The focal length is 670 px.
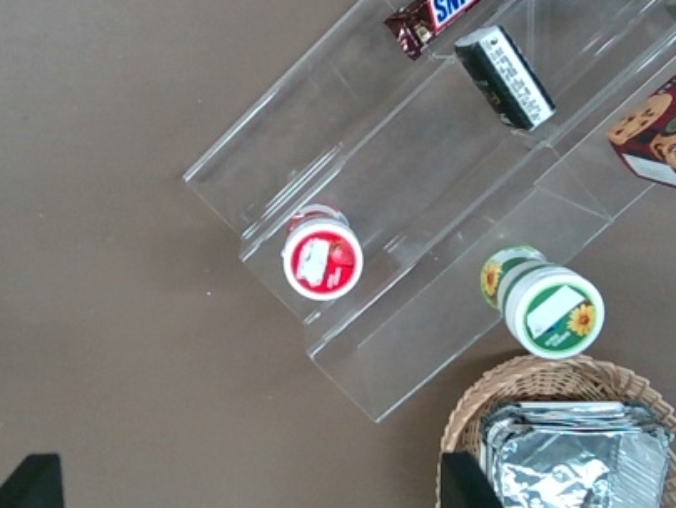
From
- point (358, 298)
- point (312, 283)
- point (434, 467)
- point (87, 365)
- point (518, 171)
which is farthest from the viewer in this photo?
point (434, 467)

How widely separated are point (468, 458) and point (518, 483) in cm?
51.0

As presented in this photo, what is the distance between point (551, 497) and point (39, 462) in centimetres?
56.5

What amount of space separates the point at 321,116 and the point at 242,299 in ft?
0.610

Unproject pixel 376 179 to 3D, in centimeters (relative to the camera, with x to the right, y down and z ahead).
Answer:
(3.4, -6.7, 60.2)

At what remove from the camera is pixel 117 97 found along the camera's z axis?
1.856ft

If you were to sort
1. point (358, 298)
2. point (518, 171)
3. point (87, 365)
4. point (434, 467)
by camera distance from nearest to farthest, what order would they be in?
1. point (518, 171)
2. point (358, 298)
3. point (87, 365)
4. point (434, 467)

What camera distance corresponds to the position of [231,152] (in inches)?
22.92

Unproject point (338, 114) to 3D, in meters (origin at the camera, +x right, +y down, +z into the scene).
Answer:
(0.000, -0.123, 0.583)

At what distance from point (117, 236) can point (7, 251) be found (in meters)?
0.103

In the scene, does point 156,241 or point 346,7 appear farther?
point 156,241

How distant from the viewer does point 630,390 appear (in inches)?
24.67

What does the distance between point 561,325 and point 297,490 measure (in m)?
0.396

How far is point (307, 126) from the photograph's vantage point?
0.582 m

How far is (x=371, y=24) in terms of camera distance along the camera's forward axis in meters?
0.563

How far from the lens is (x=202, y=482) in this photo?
26.41 inches

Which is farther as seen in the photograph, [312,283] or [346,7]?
[346,7]

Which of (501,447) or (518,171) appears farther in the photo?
(501,447)

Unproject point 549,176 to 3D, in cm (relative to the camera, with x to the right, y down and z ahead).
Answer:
(16.0, -5.9, 51.3)

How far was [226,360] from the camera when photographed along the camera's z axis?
63.6cm

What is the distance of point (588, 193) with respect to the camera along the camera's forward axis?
51.4cm

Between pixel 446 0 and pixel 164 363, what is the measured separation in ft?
1.342

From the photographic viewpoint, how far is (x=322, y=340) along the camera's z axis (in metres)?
0.534
